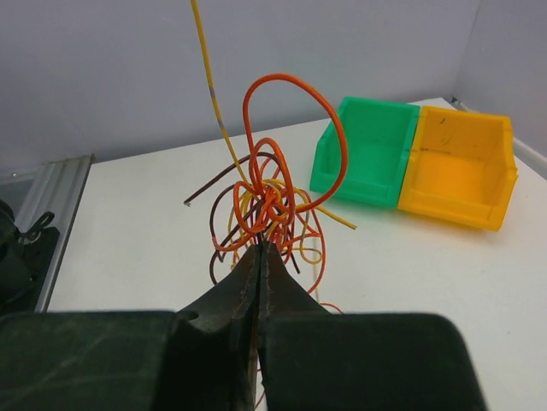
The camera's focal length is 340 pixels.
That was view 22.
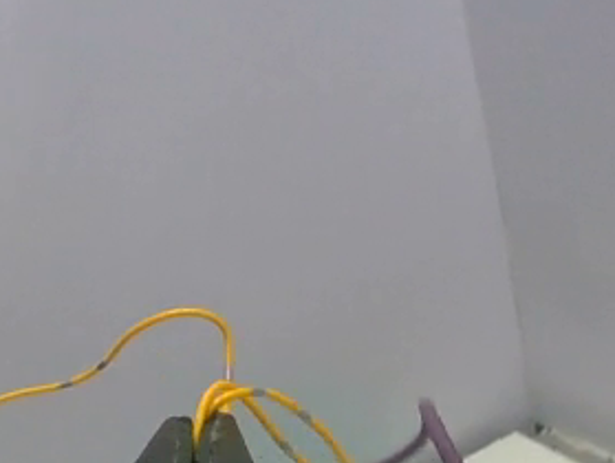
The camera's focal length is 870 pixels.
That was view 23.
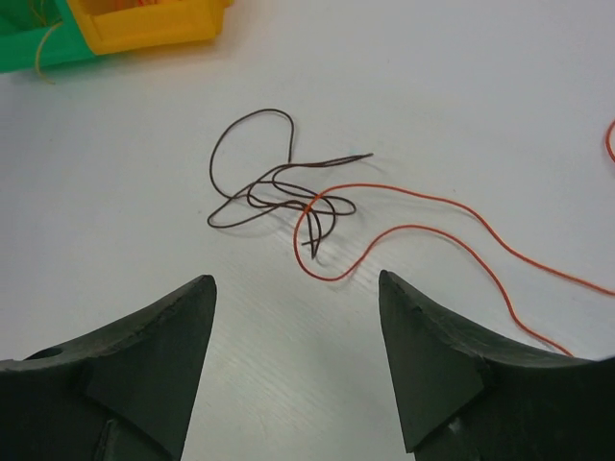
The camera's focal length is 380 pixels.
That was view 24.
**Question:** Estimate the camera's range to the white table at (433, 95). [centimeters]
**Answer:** 26.6

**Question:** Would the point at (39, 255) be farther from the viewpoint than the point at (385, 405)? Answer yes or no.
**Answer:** Yes

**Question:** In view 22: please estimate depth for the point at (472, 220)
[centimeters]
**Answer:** 40.8

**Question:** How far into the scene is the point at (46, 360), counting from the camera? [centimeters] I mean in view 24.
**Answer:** 6.8

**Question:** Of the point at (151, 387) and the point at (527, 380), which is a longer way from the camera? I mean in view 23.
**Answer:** point at (527, 380)

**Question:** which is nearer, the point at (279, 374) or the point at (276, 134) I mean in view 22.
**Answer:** point at (279, 374)

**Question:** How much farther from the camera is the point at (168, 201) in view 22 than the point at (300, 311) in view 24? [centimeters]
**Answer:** 27.4

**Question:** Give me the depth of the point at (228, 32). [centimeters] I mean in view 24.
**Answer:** 33.0

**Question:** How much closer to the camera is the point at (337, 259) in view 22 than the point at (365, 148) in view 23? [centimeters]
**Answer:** 46.4

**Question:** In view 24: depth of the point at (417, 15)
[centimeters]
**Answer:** 28.5

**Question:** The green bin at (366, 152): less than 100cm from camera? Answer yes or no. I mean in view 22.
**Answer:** Yes

